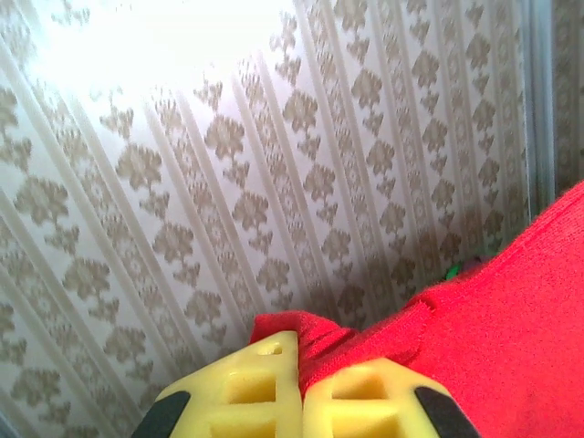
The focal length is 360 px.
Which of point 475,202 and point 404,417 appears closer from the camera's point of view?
point 404,417

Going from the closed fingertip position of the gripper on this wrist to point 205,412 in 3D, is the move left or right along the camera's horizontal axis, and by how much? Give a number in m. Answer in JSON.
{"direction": "left", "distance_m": 0.017}

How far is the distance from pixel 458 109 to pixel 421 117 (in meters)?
0.101

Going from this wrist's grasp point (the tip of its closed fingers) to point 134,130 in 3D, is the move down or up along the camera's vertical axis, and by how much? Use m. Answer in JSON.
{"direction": "up", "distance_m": 0.168}

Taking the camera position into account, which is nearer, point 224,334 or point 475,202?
point 224,334

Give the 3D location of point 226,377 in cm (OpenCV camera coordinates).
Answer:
(-1.4, 3.1, 7.0)

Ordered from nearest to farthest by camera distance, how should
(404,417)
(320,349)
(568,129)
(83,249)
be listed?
(404,417) → (320,349) → (83,249) → (568,129)

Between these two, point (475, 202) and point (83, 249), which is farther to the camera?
point (475, 202)

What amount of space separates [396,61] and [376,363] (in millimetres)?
704

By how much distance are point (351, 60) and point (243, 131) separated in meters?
0.238

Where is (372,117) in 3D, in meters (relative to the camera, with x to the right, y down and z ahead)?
(0.149, -0.196, 0.681)

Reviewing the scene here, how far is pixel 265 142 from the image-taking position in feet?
2.010

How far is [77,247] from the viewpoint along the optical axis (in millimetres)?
540

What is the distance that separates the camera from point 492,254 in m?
0.905

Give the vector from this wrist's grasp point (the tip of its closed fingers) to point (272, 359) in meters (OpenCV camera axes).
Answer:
(-0.007, -0.004, -0.018)

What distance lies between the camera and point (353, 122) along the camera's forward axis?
2.188 ft

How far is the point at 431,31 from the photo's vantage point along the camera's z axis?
0.684 meters

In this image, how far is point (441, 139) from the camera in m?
0.756

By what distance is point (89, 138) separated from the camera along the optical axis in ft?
1.677

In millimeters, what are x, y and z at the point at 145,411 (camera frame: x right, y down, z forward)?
(-275, 351, 646)

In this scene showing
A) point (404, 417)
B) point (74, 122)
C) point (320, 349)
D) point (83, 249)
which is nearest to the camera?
point (404, 417)

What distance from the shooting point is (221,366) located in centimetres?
7.3

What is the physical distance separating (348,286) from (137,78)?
545 millimetres

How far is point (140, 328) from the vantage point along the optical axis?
0.608 m

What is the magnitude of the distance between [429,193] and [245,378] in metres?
0.776

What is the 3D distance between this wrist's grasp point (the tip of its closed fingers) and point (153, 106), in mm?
530
